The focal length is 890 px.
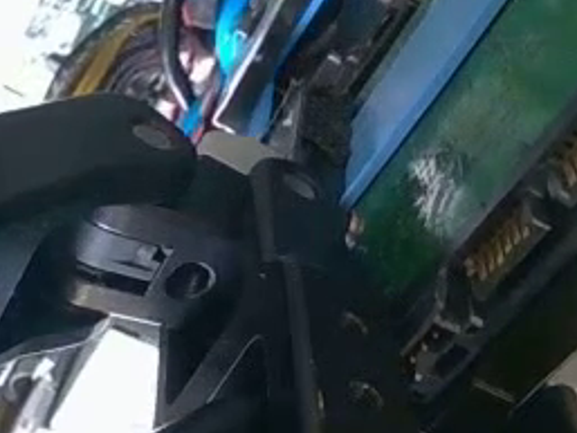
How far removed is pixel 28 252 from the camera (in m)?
0.098

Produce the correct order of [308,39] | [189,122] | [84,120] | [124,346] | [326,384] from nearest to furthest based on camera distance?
[326,384]
[84,120]
[308,39]
[124,346]
[189,122]

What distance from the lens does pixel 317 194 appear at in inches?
4.71

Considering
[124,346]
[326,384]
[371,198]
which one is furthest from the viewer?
[124,346]

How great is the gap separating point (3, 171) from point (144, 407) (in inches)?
6.12

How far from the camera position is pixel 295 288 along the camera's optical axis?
0.092 meters

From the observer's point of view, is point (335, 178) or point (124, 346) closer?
point (335, 178)

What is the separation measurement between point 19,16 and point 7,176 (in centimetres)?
25.6

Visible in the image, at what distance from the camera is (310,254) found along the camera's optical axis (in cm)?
10.1

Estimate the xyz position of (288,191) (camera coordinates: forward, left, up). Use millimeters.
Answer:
(114, 0, 3)

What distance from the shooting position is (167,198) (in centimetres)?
10.5

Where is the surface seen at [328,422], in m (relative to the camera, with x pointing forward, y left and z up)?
(0.076, -0.004, -0.018)

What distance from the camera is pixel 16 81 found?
1.131 ft

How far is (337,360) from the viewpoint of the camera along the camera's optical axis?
3.33 inches

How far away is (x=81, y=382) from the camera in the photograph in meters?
0.231

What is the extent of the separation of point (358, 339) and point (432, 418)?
0.029 metres

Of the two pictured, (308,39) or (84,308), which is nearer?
(84,308)

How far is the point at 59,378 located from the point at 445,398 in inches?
6.54

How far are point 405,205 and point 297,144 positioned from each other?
25 mm

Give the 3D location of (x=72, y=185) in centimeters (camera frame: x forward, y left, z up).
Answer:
(9.4, 2.2, 0.3)

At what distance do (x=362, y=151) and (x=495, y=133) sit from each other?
0.031m

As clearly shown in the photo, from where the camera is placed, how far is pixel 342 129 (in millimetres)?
145

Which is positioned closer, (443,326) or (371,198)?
(443,326)
